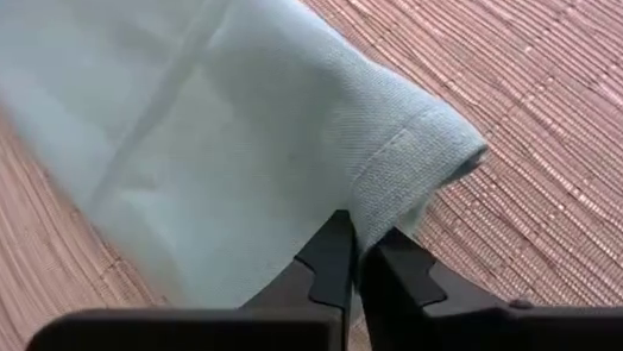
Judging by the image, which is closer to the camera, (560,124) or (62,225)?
(560,124)

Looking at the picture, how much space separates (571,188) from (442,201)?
0.04 meters

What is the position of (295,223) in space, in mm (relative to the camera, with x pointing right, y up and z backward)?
(-6, -18, -148)

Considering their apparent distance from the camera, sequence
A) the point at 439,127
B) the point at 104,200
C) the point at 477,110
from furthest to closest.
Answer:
the point at 104,200, the point at 477,110, the point at 439,127

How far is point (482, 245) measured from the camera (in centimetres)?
13.0

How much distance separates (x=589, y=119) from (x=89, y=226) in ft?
0.68

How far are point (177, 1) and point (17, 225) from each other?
0.420ft

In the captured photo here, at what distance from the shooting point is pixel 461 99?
14.0 centimetres

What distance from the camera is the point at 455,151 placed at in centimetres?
10.6

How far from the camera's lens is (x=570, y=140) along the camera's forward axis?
128 millimetres

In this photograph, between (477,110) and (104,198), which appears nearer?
(477,110)

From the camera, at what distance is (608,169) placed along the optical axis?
0.12 metres

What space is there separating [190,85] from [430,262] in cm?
14.0

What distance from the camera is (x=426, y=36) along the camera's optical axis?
148 millimetres

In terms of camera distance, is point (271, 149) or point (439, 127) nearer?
point (439, 127)

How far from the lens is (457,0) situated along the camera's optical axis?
0.15 metres

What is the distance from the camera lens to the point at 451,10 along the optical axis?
0.482 ft

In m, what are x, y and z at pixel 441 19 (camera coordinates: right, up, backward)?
(0.051, 0.061, -0.147)

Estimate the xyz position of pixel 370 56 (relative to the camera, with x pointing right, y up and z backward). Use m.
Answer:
(0.023, 0.047, -0.152)

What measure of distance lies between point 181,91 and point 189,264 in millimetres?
77

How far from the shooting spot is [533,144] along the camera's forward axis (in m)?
0.13

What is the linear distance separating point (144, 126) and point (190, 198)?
1.66 inches

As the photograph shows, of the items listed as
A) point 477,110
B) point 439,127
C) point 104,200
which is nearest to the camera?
point 439,127
